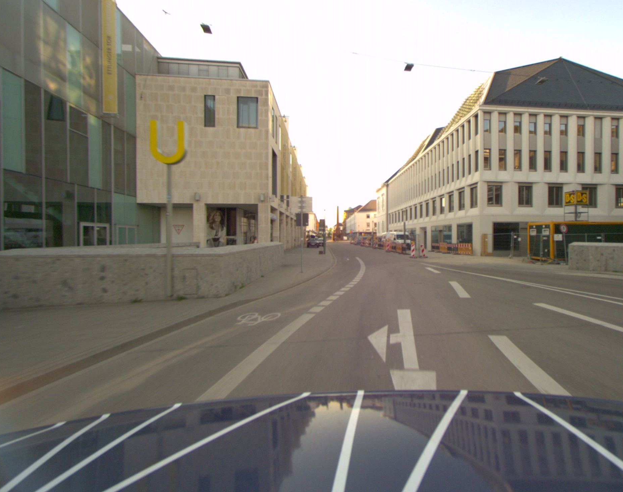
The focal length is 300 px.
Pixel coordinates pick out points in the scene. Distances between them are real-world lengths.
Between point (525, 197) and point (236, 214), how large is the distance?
84.9ft

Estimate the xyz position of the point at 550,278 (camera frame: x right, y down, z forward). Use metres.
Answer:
(9.55, 1.31, 10.75)

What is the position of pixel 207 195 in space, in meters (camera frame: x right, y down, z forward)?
(-7.76, -3.96, 25.32)

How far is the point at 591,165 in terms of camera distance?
927 inches

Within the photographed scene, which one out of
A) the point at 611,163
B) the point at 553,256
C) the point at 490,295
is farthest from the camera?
the point at 611,163

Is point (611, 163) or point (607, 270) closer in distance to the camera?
point (607, 270)

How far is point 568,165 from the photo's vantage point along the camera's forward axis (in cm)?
2393

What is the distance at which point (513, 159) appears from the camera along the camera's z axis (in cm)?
2393

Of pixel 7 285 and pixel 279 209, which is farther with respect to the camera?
pixel 279 209

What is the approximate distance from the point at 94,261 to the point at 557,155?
3219 cm

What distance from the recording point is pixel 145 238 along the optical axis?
88.3ft

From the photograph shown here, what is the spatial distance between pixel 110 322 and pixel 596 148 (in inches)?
1411

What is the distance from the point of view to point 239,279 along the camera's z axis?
9.36 metres

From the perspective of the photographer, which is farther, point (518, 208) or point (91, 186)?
point (518, 208)

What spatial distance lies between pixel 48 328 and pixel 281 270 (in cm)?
1033

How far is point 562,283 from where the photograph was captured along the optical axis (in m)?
9.33

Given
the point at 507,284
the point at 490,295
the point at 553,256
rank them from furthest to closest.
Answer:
the point at 553,256 → the point at 507,284 → the point at 490,295

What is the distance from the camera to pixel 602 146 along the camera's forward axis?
23.6 metres

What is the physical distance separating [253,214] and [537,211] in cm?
2790

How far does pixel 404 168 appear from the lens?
172 feet

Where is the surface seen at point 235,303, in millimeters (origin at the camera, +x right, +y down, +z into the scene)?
(-1767, 1399, 7913)

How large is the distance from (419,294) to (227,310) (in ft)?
16.7

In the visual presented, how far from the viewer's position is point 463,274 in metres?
12.4
